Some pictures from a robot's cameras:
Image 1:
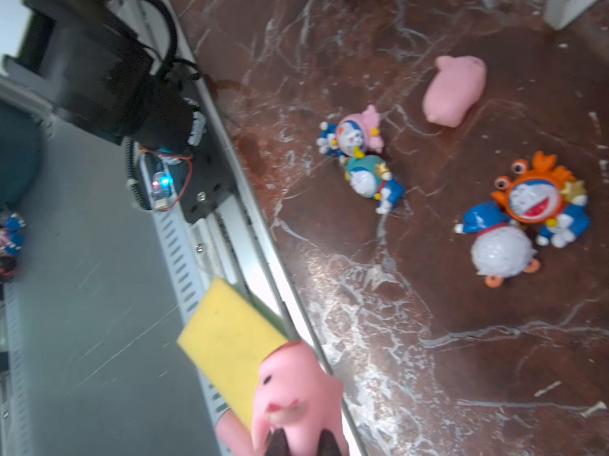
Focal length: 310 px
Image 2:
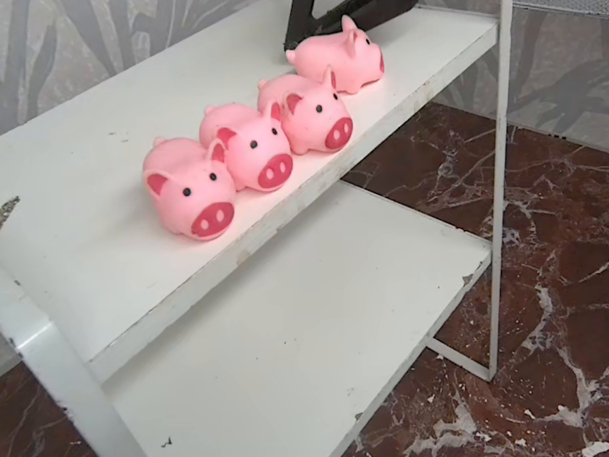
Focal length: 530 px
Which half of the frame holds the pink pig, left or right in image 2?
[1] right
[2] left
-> [2]
